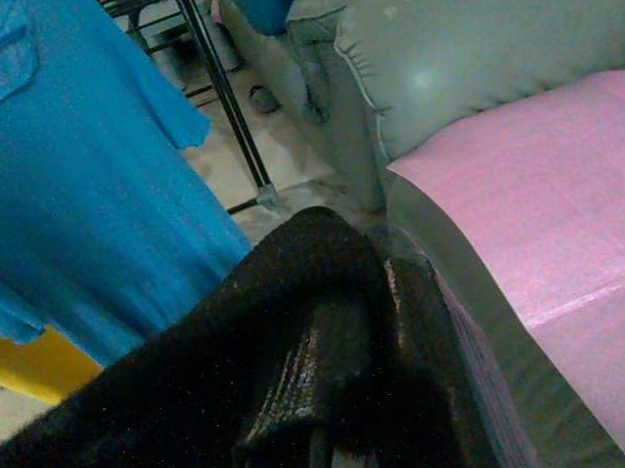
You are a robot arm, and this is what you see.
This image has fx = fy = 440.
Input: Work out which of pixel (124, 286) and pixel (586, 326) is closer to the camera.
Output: Of pixel (124, 286) and pixel (586, 326), the shallower in depth is pixel (586, 326).
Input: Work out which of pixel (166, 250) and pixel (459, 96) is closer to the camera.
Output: Of pixel (166, 250) and pixel (459, 96), the shallower in depth is pixel (459, 96).
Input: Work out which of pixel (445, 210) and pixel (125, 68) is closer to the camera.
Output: Of pixel (445, 210) and pixel (125, 68), the shallower in depth is pixel (445, 210).
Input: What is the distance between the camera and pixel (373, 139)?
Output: The z-distance from the camera to pixel (373, 139) is 561 millimetres.
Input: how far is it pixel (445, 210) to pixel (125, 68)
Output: Pixel (445, 210) and pixel (125, 68) are 508 millimetres apart.
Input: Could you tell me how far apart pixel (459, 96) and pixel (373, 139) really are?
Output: Between pixel (459, 96) and pixel (373, 139), the distance is 118 millimetres.
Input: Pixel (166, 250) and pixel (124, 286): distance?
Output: The distance separating pixel (166, 250) and pixel (124, 286) is roughly 87 millimetres.
